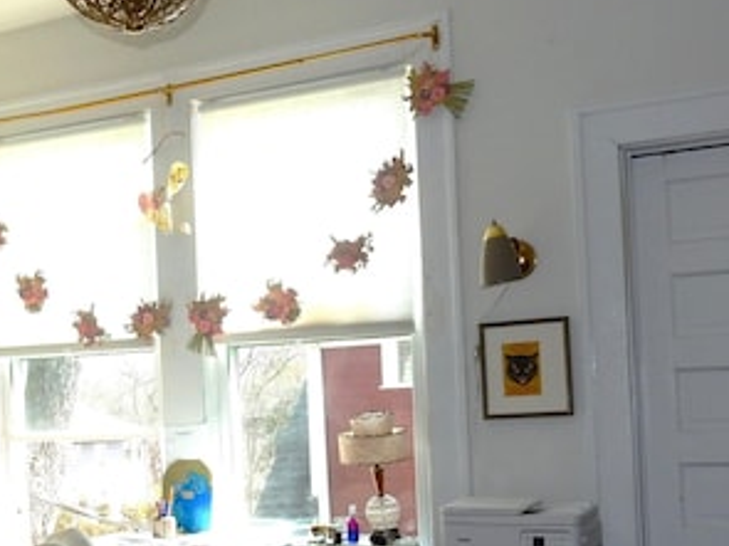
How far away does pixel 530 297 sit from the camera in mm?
3946

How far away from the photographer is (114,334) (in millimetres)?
4608

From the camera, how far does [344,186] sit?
4271 millimetres

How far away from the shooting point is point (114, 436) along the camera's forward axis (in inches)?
182

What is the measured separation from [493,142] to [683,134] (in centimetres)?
59

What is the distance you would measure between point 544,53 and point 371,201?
74 cm

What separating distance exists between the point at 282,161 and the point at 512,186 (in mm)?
875

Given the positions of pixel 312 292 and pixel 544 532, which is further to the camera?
pixel 312 292

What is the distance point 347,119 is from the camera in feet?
14.1

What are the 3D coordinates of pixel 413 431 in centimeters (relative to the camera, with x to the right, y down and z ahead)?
(17, 55, 410)

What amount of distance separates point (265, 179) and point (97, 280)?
2.75ft

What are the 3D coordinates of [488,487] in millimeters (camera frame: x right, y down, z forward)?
(409, 719, 3939)

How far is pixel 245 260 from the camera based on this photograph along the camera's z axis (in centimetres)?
441

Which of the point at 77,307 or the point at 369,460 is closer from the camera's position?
the point at 369,460

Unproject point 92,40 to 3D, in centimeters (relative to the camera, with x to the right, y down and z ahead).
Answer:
(-110, -94, 472)

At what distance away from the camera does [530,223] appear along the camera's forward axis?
13.0 ft

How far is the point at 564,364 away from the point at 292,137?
1314 millimetres

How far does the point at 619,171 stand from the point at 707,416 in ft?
2.69

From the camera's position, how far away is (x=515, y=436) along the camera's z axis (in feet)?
12.9

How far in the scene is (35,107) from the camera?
189 inches
